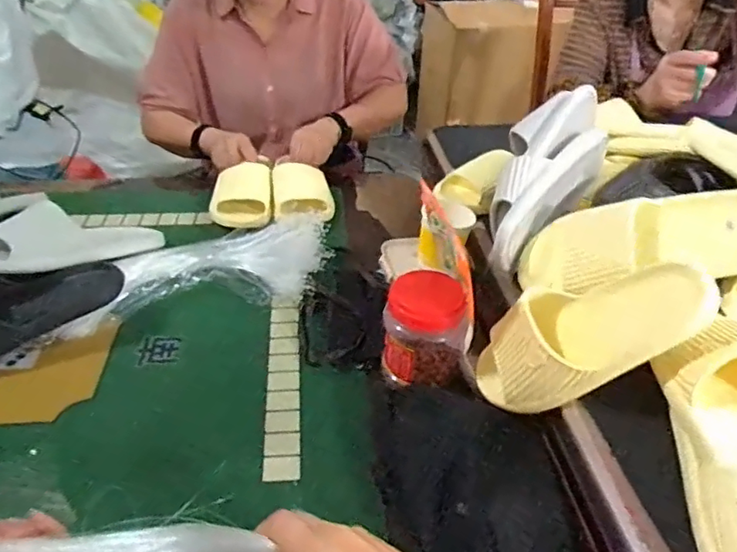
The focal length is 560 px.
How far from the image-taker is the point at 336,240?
2.840ft

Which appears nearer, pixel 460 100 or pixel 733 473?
pixel 733 473

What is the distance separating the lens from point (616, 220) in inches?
23.48

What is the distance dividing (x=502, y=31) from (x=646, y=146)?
1.646 meters

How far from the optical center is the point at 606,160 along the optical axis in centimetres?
80.2

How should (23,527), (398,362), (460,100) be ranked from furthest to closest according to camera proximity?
(460,100), (398,362), (23,527)

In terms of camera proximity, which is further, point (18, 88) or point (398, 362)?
point (18, 88)

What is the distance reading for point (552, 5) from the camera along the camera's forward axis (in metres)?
1.512

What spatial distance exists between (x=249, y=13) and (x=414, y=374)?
0.788 metres

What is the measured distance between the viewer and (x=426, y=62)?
2421mm

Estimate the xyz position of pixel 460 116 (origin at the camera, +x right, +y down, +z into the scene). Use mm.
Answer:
(386, -671, 2373)

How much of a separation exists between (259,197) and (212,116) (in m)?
0.343

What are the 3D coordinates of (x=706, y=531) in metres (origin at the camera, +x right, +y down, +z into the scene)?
(0.251, 0.190, 0.421)

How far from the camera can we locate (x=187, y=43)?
3.434 ft

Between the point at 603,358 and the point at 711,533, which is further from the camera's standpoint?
the point at 603,358

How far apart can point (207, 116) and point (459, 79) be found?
4.521ft

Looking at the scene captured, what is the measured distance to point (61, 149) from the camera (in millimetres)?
1486

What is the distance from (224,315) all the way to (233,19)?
64.6cm

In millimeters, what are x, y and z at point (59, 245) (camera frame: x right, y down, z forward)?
(-432, -43, 781)

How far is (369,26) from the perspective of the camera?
111.5 centimetres

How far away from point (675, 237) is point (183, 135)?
95.7 cm

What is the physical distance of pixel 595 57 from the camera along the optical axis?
116.5cm

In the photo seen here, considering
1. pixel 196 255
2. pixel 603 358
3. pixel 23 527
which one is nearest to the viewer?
pixel 23 527
